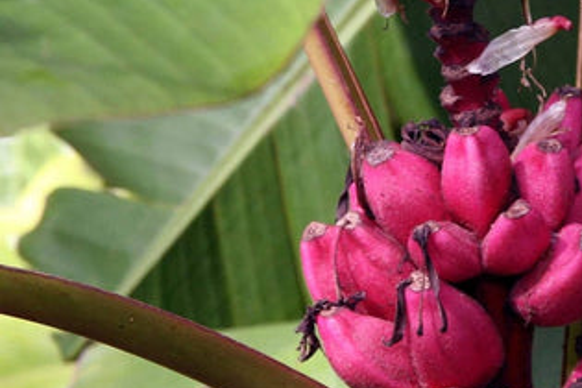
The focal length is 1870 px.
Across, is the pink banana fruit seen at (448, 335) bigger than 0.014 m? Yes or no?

Yes

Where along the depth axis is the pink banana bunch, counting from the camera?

0.694 m

